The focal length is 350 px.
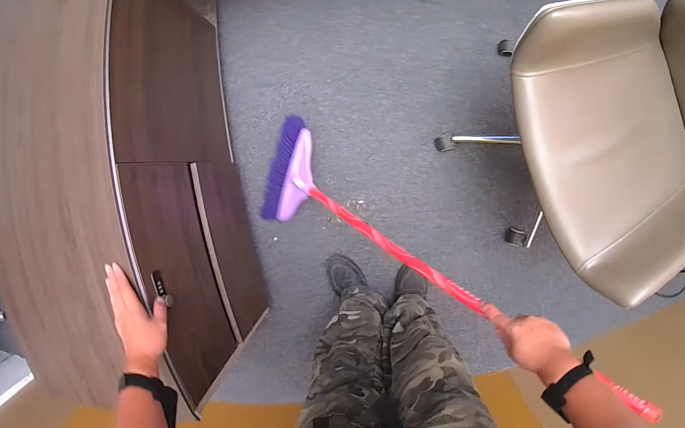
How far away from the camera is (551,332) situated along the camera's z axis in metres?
0.413

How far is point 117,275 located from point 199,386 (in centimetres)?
26.0

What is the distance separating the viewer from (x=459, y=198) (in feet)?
3.412

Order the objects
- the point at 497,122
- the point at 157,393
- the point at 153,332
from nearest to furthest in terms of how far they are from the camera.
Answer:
the point at 157,393, the point at 153,332, the point at 497,122

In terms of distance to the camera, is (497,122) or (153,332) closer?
(153,332)

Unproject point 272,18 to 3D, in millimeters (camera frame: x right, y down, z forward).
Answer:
(-250, -635, 994)

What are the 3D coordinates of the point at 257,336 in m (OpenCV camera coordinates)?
(-0.308, 0.430, 1.144)

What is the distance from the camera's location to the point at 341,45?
0.996 meters

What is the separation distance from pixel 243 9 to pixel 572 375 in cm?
128.8

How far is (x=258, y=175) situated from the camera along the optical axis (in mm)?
1067

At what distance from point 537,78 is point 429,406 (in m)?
0.627

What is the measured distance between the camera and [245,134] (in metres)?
1.052

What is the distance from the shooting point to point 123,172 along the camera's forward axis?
493mm

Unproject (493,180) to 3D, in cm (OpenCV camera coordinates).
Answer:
(48.2, -10.4, 102.7)

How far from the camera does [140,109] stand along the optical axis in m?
0.555

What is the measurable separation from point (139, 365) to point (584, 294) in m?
1.421

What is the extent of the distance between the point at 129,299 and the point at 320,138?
744 mm

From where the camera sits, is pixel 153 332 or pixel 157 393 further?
pixel 153 332

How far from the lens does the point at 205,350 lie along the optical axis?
62.7 cm

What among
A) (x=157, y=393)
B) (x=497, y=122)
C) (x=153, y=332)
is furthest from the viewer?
(x=497, y=122)

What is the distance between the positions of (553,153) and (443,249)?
0.550m

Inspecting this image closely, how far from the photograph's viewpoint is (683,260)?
0.468 meters
